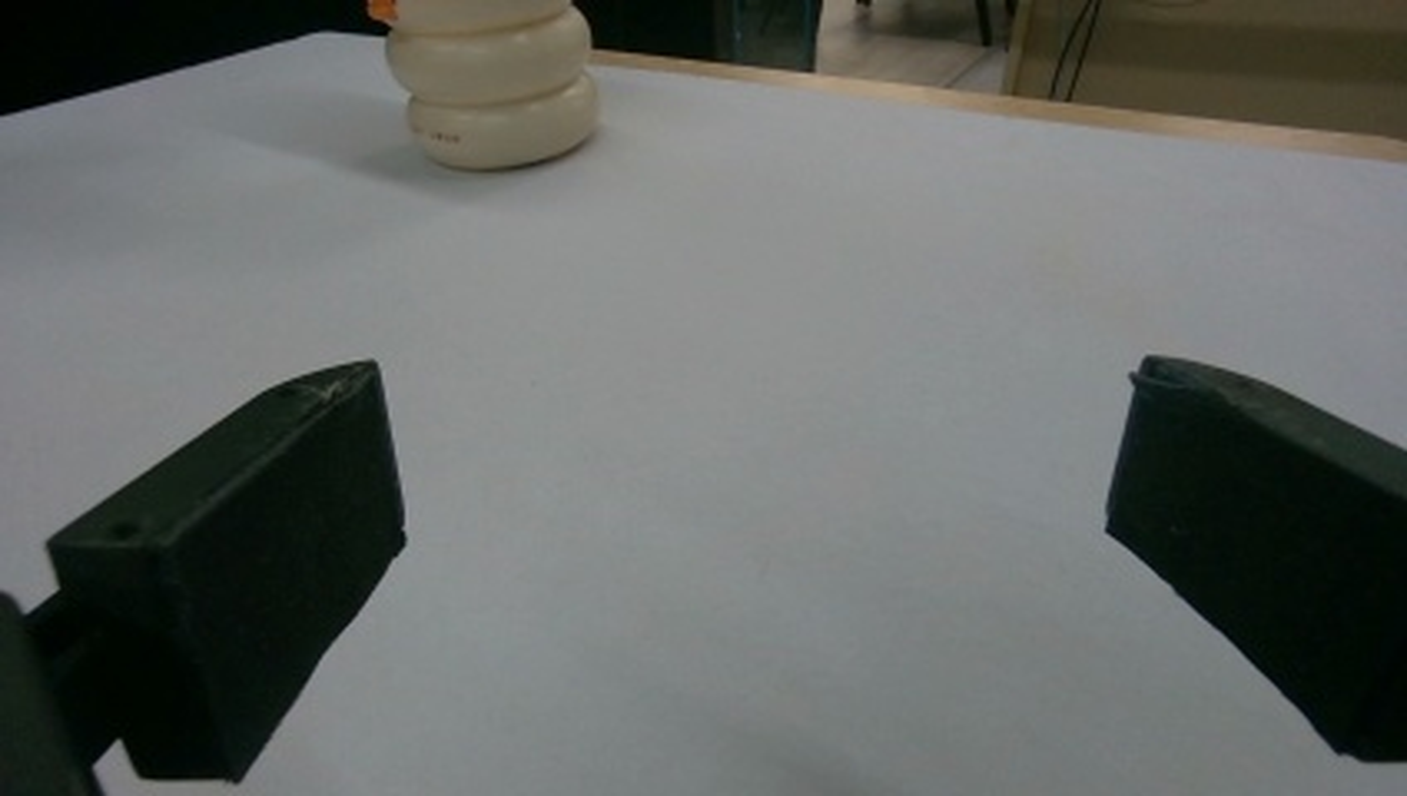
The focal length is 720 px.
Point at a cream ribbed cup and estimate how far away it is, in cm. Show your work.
Position in the image: (496, 84)
Endpoints: (403, 86), (595, 86)
Size in the image = 595 - 403 = 192 px
Actual size: about 9.5 cm
Depth = focal length * actual size / size in the image = 720 * 9.5 / 192 = 35.6 cm
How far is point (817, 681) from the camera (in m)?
0.150
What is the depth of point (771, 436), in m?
0.208
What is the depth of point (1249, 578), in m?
0.073
